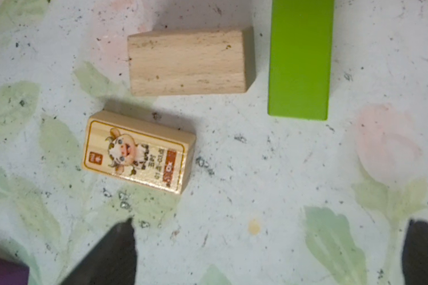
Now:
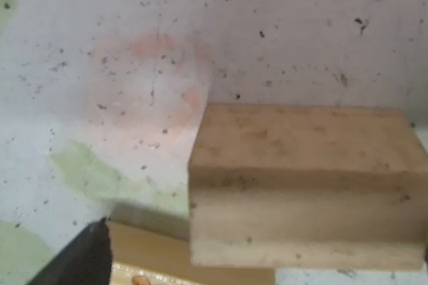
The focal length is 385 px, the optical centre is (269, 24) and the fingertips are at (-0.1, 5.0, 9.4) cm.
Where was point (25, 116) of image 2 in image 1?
[61, 48]
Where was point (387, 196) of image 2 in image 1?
[220, 46]
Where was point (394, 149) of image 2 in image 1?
[228, 28]
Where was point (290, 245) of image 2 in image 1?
[177, 79]
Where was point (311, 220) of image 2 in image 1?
[185, 62]
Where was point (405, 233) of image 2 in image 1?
[232, 67]
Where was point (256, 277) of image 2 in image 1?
[179, 130]
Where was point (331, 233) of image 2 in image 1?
[196, 70]
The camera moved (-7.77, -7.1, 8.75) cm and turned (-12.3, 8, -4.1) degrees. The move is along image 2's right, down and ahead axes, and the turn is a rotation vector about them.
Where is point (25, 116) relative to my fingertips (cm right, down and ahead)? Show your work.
Match in image 1: (61, 48)
Lens distortion: small
Corrected for the turn = (61, 48) rotated by (12.3, -8, 4.1) degrees = (-17, -56)
Shift in y = -56 - 116 = -172 px
Pixels from centre = -56 - 24 = -80 px
Depth = (focal length × move down - pixels from centre × move ahead) / shift = (385 × (-7.1) - (-80) × 8.75) / (-172) = (-2733.5 - (-700)) / (-172) = -2033.5 / (-172) = 11.8 cm
Right of the camera ≈ -7.5 cm
Down from the camera ≈ 2.6 cm
From the fingertips = (right, down, depth) - fingertips = (-7.5, 2.6, 11.8) - (-0.1, 5.0, 9.4) = (-7.4, -2.4, 2.4) cm
Between the fingers? no
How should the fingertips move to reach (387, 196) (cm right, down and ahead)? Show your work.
Match in image 1: (220, 46)
Lens distortion: small
Corrected for the turn = (220, 46) rotated by (12.3, -8, 4.1) degrees = (164, -44)
Shift in y = -44 - 196 = -240 px
Pixels from centre = -44 - 24 = -68 px
Depth = (focal length × move down - pixels from centre × move ahead) / shift = (385 × (-7.1) - (-68) × 8.75) / (-240) = (-2733.5 - (-595)) / (-240) = -2138.5 / (-240) = 8.9 cm
Right of the camera ≈ 2.7 cm
Down from the camera ≈ 3.7 cm
From the fingertips = (right, down, depth) - fingertips = (2.7, 3.7, 8.9) - (-0.1, 5.0, 9.4) = (2.8, -1.3, -0.5) cm
Between the fingers? maybe
